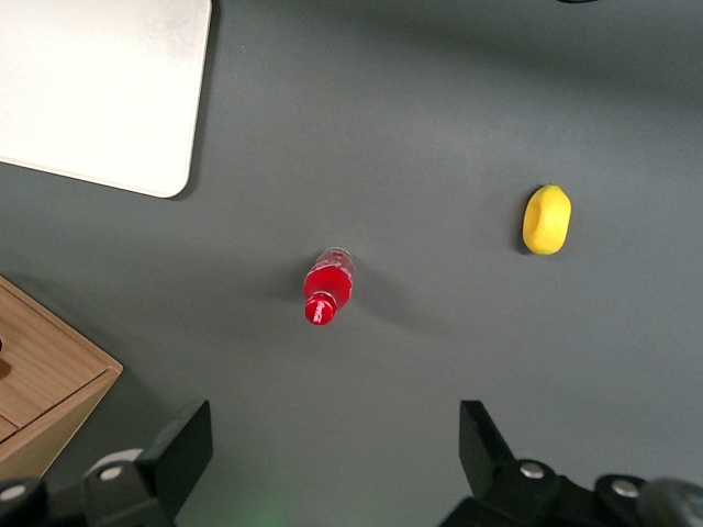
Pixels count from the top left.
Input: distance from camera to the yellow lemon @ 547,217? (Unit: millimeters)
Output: 504 mm
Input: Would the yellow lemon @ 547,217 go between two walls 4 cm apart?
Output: no
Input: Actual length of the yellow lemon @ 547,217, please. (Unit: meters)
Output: 0.087 m
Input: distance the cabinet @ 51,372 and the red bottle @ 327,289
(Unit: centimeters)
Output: 37.9 cm
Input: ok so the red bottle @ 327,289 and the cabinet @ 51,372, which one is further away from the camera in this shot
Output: the cabinet
